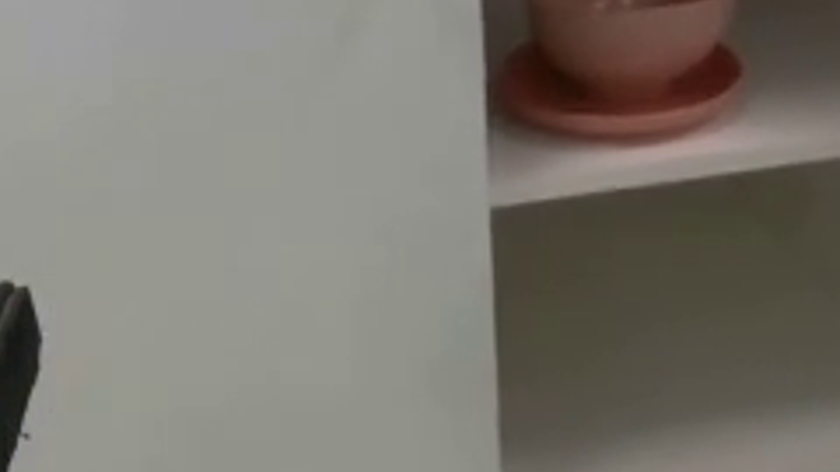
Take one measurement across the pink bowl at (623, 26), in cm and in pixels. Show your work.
Real size ~ 12.9 cm
Edges: (533, 26), (726, 26)
Size in pixels = 726 - 533 = 193 px
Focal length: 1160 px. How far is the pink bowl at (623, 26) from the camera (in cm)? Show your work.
Distance from the camera = focal length * real size / size in pixels = 1160 * 12.9 / 193 = 77.5 cm
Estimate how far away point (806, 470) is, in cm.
92.5
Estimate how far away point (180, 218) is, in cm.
69.7
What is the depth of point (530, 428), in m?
0.974
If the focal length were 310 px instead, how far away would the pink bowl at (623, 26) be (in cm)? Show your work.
Distance from the camera = focal length * real size / size in pixels = 310 * 12.9 / 193 = 20.7 cm
